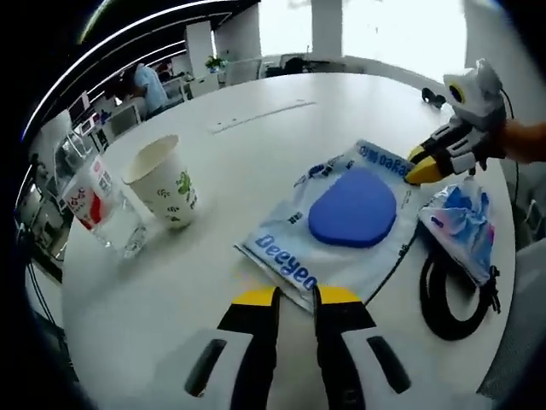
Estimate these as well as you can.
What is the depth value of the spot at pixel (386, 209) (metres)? 0.161 m
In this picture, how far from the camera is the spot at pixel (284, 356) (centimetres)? 9.5 cm
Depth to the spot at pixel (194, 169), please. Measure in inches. 9.4 in
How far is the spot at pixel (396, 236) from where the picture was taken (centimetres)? 15.2 cm
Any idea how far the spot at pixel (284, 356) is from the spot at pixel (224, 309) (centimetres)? 5.7 cm
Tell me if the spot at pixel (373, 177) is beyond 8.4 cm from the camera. yes
